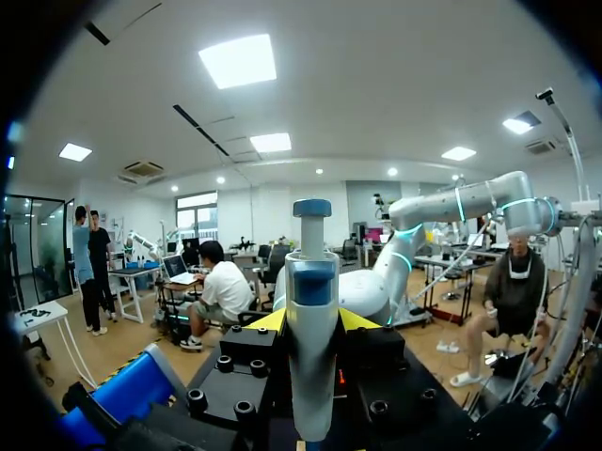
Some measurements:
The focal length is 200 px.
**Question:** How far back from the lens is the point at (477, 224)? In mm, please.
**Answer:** 3516 mm from the camera.

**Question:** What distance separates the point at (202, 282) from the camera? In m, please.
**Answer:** About 1.875 m.

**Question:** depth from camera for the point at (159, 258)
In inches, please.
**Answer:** Estimated at 82.1 in.

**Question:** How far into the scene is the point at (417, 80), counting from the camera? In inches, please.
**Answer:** About 54.1 in.

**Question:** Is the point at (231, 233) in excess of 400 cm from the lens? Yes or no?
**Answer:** yes

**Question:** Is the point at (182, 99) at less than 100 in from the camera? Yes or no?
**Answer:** yes

